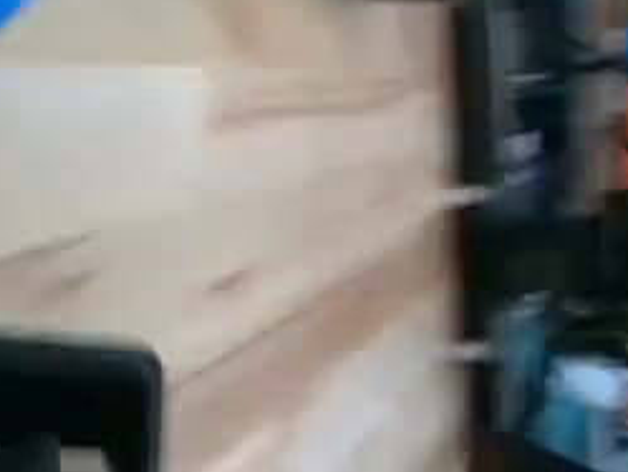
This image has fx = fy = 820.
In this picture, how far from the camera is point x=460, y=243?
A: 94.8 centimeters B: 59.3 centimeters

B

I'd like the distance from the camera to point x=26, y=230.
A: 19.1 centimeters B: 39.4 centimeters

A

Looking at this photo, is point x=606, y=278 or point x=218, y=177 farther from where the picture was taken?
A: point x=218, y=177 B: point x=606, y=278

B

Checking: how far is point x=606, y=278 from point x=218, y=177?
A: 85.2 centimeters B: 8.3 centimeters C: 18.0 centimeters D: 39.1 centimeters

D

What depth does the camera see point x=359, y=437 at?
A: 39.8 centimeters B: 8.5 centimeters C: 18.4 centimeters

A

